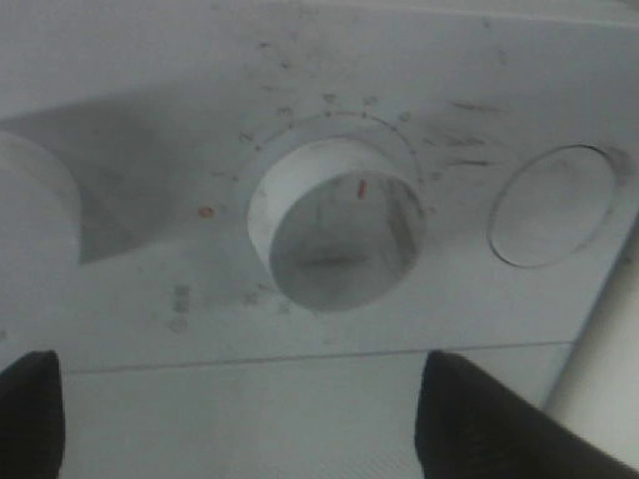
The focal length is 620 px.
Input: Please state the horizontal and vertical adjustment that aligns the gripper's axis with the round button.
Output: Right: 8.2 centimeters and up: 2.2 centimeters
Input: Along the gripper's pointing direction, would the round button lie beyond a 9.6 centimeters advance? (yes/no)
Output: No
